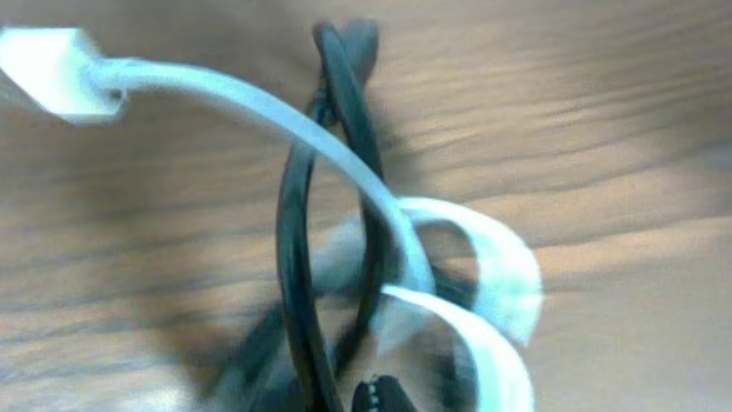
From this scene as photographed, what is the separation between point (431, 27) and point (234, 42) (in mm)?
88

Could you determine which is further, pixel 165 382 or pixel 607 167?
pixel 607 167

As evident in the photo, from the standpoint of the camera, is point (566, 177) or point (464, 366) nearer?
point (464, 366)

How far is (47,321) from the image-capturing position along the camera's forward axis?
178 mm

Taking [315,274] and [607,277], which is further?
[607,277]

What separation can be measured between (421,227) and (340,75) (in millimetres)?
71

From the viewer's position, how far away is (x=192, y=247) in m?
0.197

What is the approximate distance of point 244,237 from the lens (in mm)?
204

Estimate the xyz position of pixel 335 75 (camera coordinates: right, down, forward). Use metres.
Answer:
(-0.012, -0.052, 0.220)

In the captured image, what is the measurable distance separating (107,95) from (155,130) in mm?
21

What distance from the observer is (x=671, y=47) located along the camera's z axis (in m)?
0.292

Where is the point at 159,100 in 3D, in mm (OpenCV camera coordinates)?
(-77, -39, 200)

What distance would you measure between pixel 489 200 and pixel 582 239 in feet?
0.170

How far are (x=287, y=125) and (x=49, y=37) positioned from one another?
91mm

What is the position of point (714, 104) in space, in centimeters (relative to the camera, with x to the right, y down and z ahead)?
(18.7, -5.5, 29.7)

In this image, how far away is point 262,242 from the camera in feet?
0.676

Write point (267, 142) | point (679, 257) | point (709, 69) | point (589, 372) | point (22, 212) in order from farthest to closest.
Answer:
1. point (709, 69)
2. point (679, 257)
3. point (589, 372)
4. point (267, 142)
5. point (22, 212)

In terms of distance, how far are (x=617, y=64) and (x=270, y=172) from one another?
18.6cm

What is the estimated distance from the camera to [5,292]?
0.175m

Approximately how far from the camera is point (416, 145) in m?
0.234

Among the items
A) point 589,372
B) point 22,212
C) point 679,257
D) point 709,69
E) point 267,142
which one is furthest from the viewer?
point 709,69

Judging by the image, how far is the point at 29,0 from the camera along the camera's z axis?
19.0 cm

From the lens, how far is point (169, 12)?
0.676 ft
